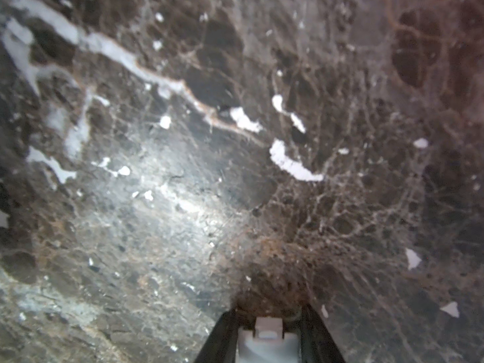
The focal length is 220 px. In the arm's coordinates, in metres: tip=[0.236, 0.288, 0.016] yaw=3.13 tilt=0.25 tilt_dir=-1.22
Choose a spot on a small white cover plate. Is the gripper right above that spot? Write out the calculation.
Small white cover plate: pixel (267, 355)
Where the gripper would land: (265, 324)
Offset right in the picture ≈ 0.001 m
Offset up in the picture ≈ -0.013 m
Picture right, in the arm's axes = (cos(yaw), sin(yaw)) = (cos(3.13), sin(3.13)) = (-1.000, 0.012)
Picture up, in the arm's axes = (-sin(yaw), cos(yaw)) = (-0.012, -1.000)
Move = offset right · picture right + offset up · picture up = 0.001 · (-1.000, 0.012) + (-0.013) · (-0.012, -1.000) = (-0.001, 0.013) m
Goal = tip + move = (0.236, 0.288) + (-0.001, 0.013) = (0.235, 0.301) m
Distance to move = √((-0.001)² + 0.013²) = 0.013 m
Lined up (within 0.02 m)? 0.013 < 0.02, so yes
